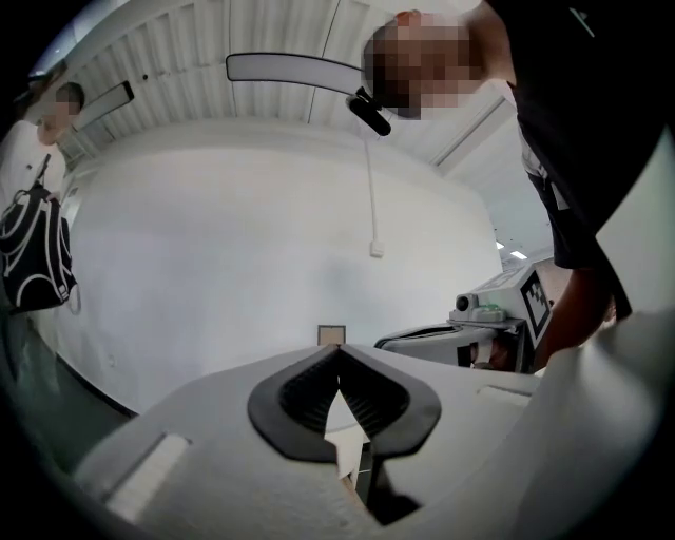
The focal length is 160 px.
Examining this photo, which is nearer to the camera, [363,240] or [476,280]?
[363,240]

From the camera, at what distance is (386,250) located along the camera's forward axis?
1.097 meters

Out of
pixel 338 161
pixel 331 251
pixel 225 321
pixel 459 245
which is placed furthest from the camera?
pixel 459 245

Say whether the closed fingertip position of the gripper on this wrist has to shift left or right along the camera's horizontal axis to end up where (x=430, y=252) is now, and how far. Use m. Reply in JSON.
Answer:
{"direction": "right", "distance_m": 0.762}

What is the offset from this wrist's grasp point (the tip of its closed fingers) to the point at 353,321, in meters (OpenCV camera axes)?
(0.083, 0.261, 0.797)

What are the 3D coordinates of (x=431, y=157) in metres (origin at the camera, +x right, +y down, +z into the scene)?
(1.179, -1.394, 1.604)

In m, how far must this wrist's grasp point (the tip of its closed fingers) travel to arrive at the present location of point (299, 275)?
0.818

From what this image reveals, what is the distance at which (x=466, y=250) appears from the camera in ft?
4.554

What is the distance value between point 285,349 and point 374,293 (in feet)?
2.038

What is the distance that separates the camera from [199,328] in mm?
675

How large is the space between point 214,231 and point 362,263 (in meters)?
0.956

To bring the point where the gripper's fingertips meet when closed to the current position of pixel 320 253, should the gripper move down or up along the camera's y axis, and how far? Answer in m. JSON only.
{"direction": "up", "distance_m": 0.140}

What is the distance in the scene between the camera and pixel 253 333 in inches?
29.53

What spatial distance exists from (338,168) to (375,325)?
1.231m

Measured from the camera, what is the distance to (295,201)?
101.2cm

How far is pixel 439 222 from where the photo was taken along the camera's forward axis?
135.8 centimetres

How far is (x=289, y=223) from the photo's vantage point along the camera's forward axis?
96.2cm

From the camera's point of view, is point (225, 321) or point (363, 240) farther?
point (363, 240)

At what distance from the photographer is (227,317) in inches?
28.84

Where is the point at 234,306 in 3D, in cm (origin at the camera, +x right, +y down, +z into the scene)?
(-56.0, 20.9, 75.9)

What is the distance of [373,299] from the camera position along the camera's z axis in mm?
976

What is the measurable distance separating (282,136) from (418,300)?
5.869 feet

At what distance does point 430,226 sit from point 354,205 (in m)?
0.744

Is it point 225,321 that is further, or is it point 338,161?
point 338,161

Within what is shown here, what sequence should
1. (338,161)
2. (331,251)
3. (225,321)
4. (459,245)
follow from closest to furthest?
1. (225,321)
2. (331,251)
3. (338,161)
4. (459,245)

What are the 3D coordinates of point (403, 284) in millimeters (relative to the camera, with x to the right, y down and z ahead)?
(454, 115, 1064)

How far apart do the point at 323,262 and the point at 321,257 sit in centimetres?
2.9
